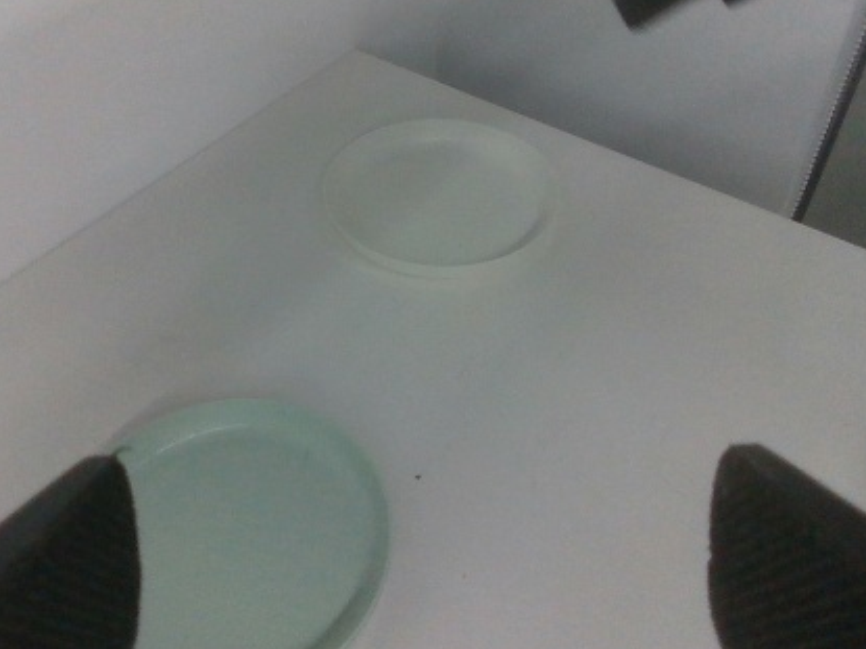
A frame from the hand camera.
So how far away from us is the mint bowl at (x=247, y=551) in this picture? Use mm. It's 568 millimeters away.
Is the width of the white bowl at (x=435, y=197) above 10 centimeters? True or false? True.
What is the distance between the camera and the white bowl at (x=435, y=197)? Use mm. About 782 millimeters.
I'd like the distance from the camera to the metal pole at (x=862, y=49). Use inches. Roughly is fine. 31 inches or so.
